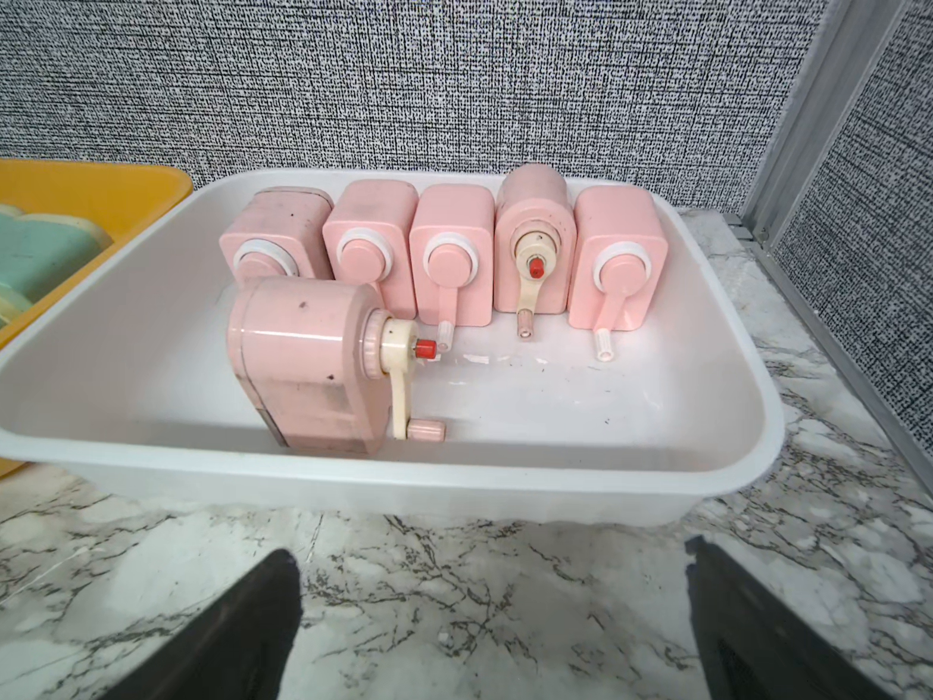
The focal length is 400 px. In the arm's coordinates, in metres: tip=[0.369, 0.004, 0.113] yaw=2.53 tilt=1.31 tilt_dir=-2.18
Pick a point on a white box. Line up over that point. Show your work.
White box: pixel (368, 482)
Where the gripper would land: (490, 681)
Gap right in the picture ≈ -0.046 m
Gap up in the picture ≈ 0.042 m
Picture right, in the arm's axes = (cos(yaw), sin(yaw)) = (cos(2.53), sin(2.53)) = (-0.819, 0.574)
Picture up, in the arm's axes = (-sin(yaw), cos(yaw)) = (-0.574, -0.819)
Move = gap right * picture right + gap up * picture up = -0.046 * (-0.819, 0.574) + 0.042 * (-0.574, -0.819) = (0.014, -0.061) m
Target = tip + move = (0.369, 0.004) + (0.014, -0.061) = (0.383, -0.057) m
Length of the move = sqrt(0.014^2 + (-0.061)^2) = 0.063 m
Lined up before moving (within 0.02 m)? 0.063 >= 0.02, so no
